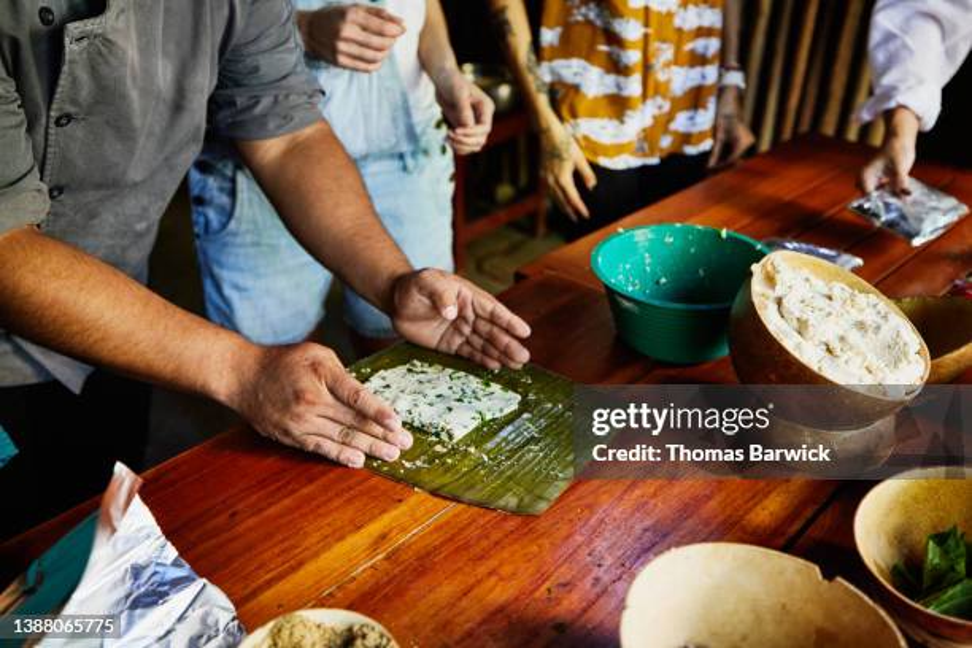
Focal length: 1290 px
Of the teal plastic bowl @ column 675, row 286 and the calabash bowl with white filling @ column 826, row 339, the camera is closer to the calabash bowl with white filling.
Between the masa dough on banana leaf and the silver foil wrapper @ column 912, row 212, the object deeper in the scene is the silver foil wrapper.
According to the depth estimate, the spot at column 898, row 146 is 189 centimeters from the camera.
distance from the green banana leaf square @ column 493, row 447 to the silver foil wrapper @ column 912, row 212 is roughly 84 centimeters
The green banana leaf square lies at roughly 140 centimeters from the camera.
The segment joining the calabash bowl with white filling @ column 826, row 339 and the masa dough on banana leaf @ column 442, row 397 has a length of 43 centimeters.
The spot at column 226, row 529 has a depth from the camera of 129 centimeters.
